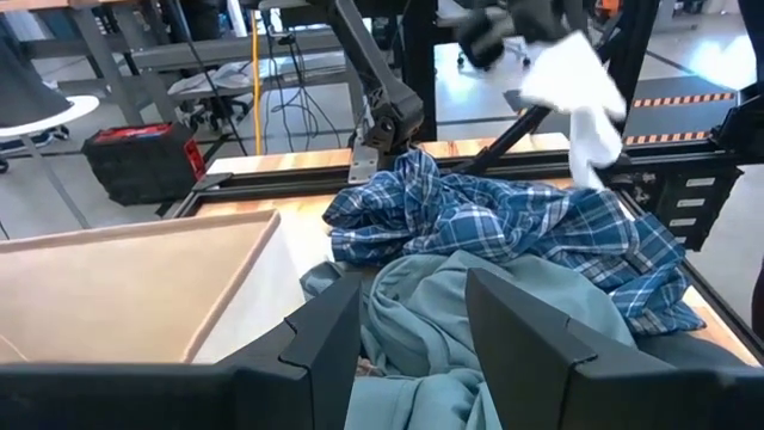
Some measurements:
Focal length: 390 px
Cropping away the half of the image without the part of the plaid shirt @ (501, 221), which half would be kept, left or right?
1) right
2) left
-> 1)
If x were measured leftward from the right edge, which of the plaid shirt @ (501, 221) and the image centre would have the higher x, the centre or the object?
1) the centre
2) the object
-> 1)
